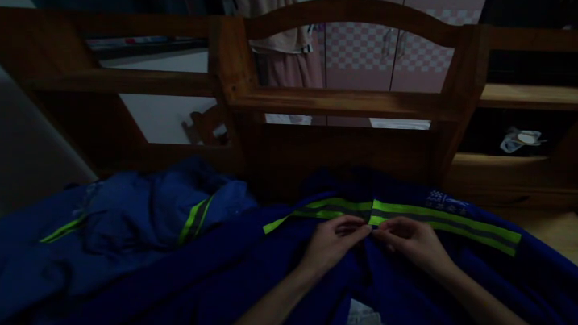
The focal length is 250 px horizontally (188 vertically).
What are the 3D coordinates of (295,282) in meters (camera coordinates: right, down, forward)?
(0.011, 0.181, 0.312)

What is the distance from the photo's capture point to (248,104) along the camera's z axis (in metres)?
0.400

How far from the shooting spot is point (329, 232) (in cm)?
37.4

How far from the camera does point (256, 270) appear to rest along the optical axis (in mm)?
372

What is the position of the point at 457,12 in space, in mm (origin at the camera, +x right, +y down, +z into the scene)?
(836, -1014, 1020)

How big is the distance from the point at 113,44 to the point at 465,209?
1140 mm

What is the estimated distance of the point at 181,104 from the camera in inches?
38.76

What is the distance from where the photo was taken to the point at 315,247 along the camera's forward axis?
13.95 inches

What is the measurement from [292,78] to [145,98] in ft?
2.165

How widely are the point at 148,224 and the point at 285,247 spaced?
0.203m

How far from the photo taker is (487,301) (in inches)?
10.36

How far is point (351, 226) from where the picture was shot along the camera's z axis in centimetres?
40.9

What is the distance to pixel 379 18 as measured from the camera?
0.344 metres

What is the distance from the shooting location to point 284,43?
1.114 metres

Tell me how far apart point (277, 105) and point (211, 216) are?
24.0cm

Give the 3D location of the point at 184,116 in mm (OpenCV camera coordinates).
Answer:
(-367, -230, 1030)

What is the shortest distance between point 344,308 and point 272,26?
1.779 feet
